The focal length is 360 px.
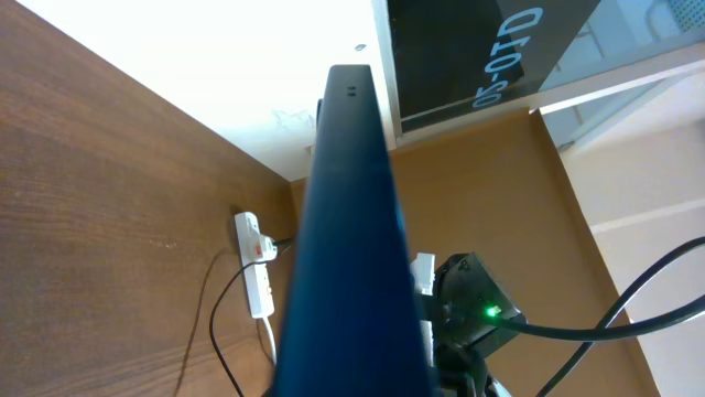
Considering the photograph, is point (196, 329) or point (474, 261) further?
point (196, 329)

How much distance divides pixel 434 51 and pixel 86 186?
25.36 inches

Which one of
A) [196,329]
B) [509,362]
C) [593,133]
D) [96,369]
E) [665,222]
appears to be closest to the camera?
[96,369]

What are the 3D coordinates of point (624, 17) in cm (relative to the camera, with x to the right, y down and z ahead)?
(62.6, -42.1, 81.8)

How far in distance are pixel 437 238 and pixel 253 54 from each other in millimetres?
723

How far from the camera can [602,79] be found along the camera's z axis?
3.523ft

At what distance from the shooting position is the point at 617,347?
2.962ft

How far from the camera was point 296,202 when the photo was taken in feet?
3.861

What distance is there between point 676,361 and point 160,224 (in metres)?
2.909

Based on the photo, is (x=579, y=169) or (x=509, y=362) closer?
(x=509, y=362)

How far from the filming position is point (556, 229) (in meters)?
0.986

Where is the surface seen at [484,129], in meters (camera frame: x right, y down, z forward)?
(0.400, -0.213, 1.092)

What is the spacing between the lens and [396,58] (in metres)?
0.723

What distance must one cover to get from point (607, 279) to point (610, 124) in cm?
106.2

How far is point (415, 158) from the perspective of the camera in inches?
43.87

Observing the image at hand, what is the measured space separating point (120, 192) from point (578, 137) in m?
2.099

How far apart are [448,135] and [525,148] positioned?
0.227 m

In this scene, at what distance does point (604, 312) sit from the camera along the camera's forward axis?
0.923 meters

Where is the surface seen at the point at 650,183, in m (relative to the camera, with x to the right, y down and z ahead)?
(1.683, -0.089, 2.004)

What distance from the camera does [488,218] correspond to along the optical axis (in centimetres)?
102.9

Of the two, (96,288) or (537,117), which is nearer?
(96,288)

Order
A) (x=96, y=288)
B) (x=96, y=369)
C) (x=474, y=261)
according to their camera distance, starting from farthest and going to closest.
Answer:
(x=96, y=288) > (x=96, y=369) > (x=474, y=261)

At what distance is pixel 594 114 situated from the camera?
167.3 cm
